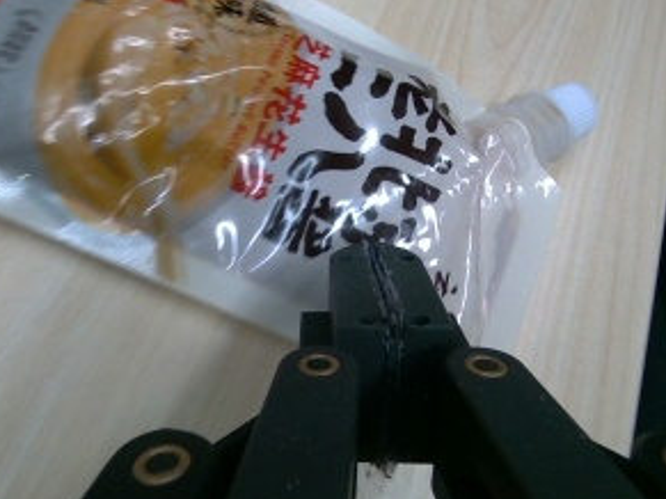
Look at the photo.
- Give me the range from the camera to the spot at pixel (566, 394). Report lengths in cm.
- around 12.8 centimeters
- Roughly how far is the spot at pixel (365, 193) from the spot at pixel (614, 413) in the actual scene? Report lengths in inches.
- around 3.4 inches
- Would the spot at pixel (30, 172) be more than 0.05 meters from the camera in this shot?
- yes
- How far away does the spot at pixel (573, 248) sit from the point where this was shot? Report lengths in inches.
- around 5.6 inches
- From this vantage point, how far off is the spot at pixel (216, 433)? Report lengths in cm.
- around 10.8 centimeters
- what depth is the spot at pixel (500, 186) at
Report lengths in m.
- around 0.125 meters
